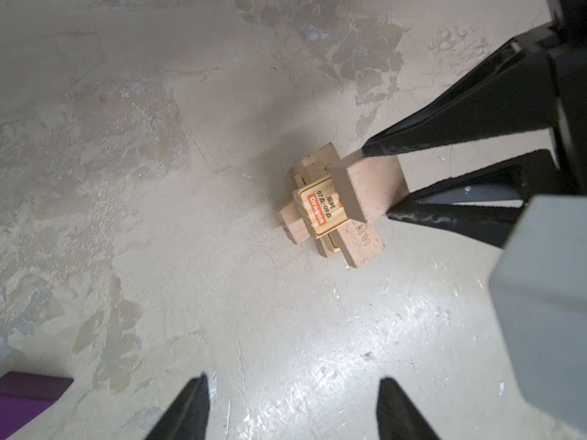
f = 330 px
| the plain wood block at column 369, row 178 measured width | 3.3 centimeters |
